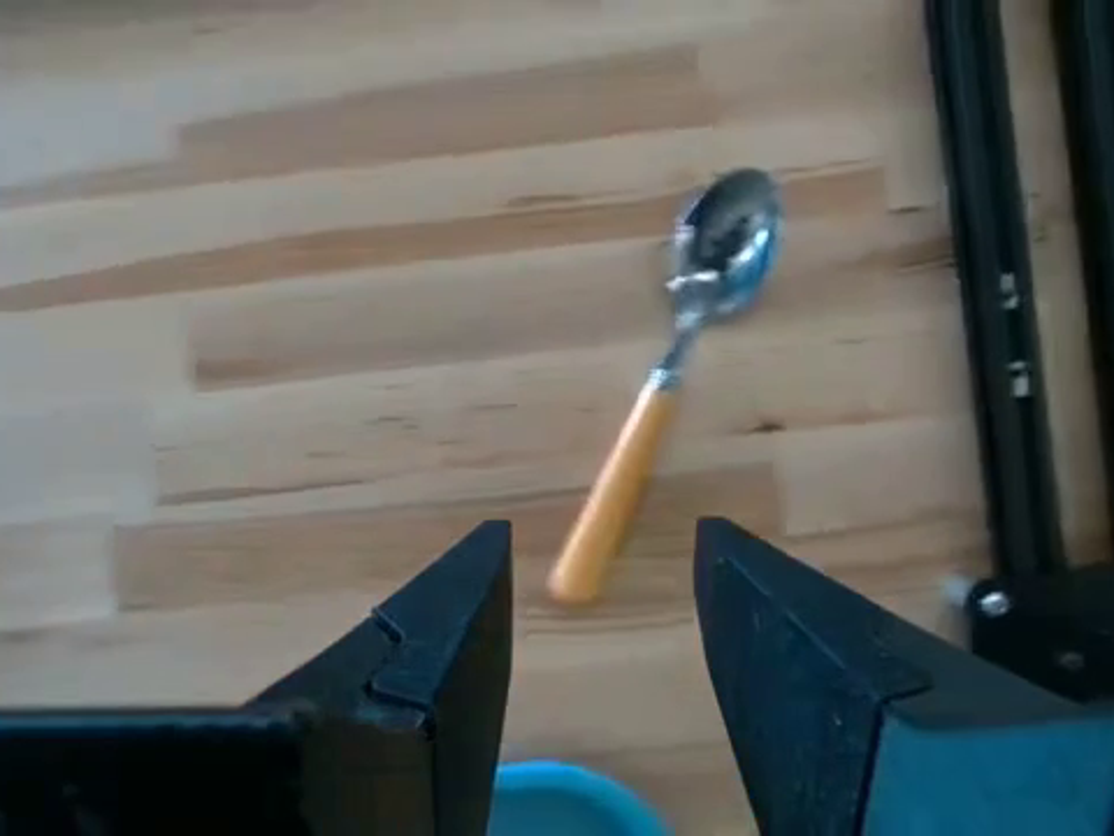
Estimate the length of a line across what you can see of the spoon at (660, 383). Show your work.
Actual size: about 20.4 cm
Edges: (561, 602), (758, 169)
Size in the image = sqrt((758 - 561)^2 + (602 - 169)^2) = 476 px
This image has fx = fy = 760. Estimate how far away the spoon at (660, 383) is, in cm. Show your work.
Distance from the camera = focal length * actual size / size in the image = 760 * 20.4 / 476 = 32.6 cm
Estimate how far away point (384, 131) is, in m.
0.322
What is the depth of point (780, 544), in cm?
32.6
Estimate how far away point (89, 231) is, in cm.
32.0
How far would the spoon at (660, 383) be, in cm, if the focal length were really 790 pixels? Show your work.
Distance from the camera = focal length * actual size / size in the image = 790 * 20.4 / 476 = 33.9 cm
